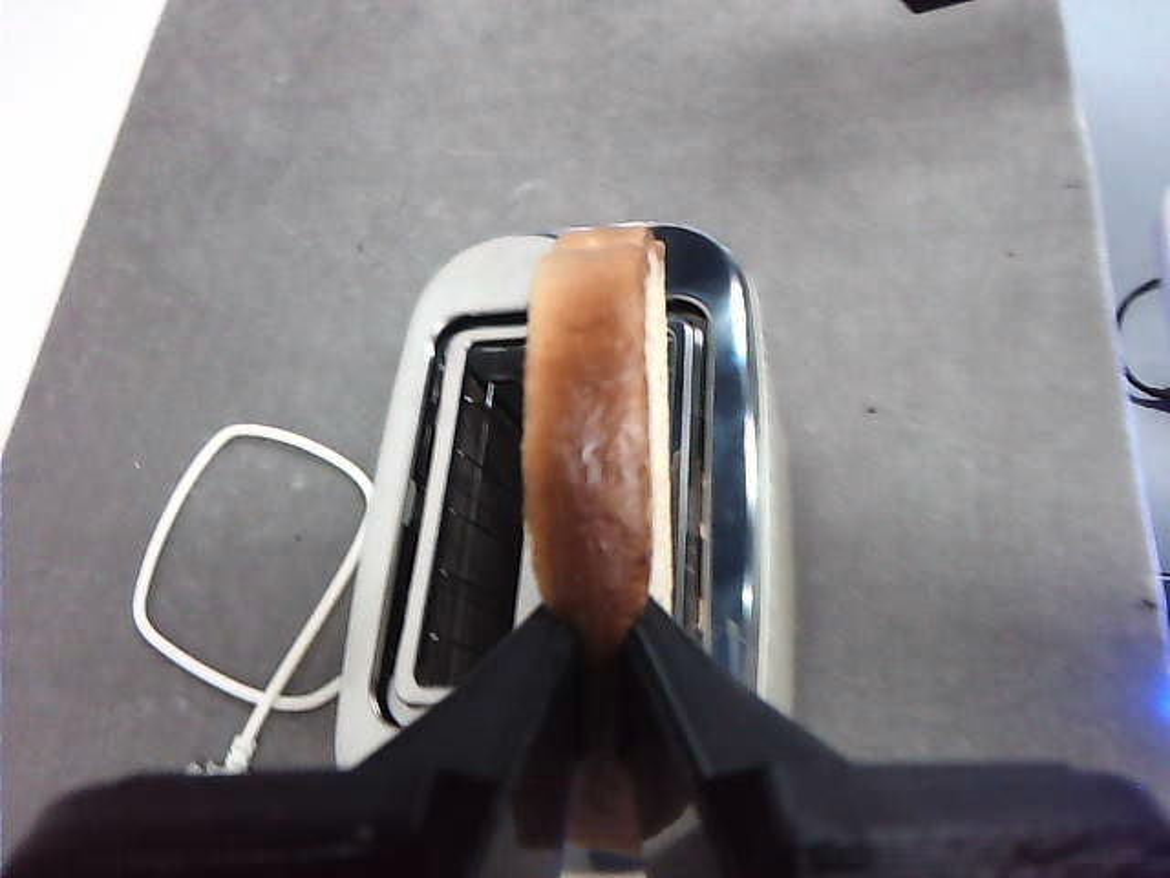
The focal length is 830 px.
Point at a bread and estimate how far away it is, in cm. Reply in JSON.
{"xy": [595, 366], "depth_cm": 10.7}
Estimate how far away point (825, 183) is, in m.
0.549
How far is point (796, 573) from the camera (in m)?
0.462
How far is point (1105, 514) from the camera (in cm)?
42.8
